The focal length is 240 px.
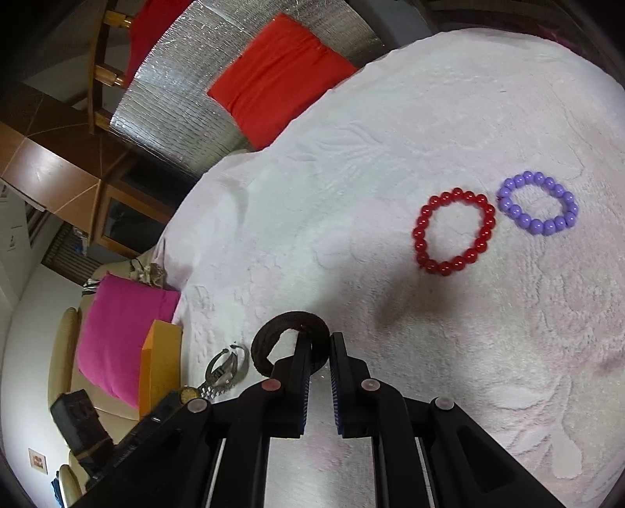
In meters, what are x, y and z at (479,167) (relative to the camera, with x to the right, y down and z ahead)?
(0.124, -0.083, 0.139)

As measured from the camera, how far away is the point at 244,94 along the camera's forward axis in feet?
1.934

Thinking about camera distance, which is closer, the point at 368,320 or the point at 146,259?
the point at 368,320

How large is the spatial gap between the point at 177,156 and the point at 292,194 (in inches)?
35.33

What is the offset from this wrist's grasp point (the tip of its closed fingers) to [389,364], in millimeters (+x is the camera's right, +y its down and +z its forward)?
(45, 20, 11)

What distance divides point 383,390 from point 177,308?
60.1 centimetres

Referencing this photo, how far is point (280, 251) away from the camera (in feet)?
0.876

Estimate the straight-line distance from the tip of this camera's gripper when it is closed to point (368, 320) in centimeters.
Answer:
4.9

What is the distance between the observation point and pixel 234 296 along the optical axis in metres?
0.317

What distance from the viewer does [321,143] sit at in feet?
1.039

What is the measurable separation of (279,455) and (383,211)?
229 millimetres

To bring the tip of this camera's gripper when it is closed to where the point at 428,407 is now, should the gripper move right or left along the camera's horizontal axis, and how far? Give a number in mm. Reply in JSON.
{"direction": "right", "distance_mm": 37}

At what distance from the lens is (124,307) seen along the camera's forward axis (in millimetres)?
534

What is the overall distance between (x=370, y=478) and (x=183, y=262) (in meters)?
0.691

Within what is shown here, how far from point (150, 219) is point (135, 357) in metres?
0.634

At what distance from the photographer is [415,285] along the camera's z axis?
14.7 cm

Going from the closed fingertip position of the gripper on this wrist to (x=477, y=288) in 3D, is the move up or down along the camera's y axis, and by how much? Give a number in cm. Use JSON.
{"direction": "up", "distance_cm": 2.9}

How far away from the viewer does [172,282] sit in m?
0.669

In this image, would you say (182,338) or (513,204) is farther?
(182,338)

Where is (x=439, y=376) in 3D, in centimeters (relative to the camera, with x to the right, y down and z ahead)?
(7.0, 5.7, 11.6)

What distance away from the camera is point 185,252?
2.004 feet

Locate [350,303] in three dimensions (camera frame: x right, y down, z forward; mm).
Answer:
(26, 21, 179)

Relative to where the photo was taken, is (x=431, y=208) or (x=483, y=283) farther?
(x=431, y=208)

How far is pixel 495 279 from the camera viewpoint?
0.112 m

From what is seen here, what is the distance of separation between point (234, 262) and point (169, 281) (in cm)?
47.5

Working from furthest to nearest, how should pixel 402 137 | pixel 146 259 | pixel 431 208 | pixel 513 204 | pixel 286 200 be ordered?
pixel 146 259 → pixel 286 200 → pixel 402 137 → pixel 431 208 → pixel 513 204

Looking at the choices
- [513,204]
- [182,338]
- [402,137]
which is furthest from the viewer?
[182,338]
